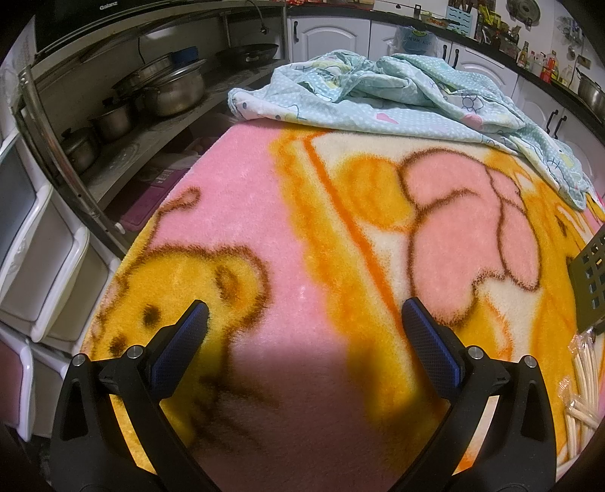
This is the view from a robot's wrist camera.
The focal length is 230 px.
Who is nearer to the camera, the point at [158, 161] or the point at [306, 340]?
The point at [306, 340], I think.
Who is nearer to the camera, the point at [398, 223] or the point at [425, 128]?
The point at [398, 223], I think.
Who is nearer to the camera, the point at [437, 144] or the point at [452, 333]?
The point at [452, 333], I think.
For the log: distance between the point at [306, 340] and the point at [398, 223]?
They're about 9 cm apart.
Along the viewing direction, how far away is the point at [424, 307]?
Estimated at 9 cm.
Between the point at [158, 161] and the point at [424, 307], how far is it?
roughly 77 cm
Determine the distance from the point at [437, 144] to the point at [425, 128].
Straight line: 2 cm.
